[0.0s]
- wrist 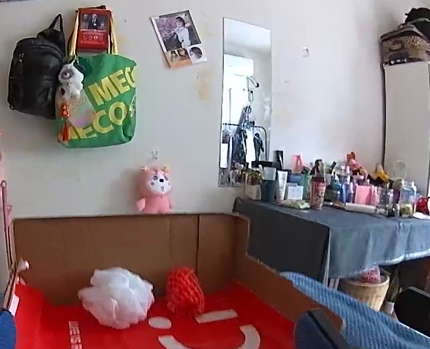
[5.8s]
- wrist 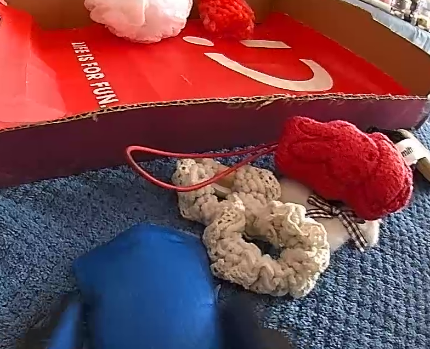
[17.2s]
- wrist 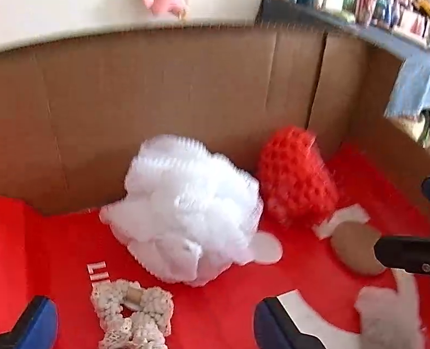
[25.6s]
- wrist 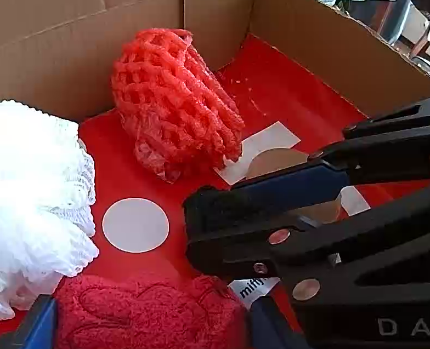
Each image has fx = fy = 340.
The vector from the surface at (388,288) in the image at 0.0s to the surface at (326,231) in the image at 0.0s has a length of 1.06 metres.
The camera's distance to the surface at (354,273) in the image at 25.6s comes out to 0.07 metres.
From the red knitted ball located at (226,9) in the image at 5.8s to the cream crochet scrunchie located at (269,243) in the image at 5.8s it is 0.29 metres.
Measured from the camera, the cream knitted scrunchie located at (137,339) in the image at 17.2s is 0.15 metres away.
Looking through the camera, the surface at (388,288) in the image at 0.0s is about 1.78 metres away.
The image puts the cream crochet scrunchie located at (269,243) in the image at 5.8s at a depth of 0.14 metres.
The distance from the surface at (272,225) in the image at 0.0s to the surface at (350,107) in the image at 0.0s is 1.15 metres.
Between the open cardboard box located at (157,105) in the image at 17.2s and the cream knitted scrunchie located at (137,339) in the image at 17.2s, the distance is 0.15 metres.
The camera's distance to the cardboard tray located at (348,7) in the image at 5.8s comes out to 0.32 metres.
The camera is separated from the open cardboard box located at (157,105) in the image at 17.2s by 0.23 metres.
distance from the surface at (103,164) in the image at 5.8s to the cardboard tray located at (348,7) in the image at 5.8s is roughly 0.32 metres
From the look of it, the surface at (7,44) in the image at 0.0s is 1.18 metres from the camera.
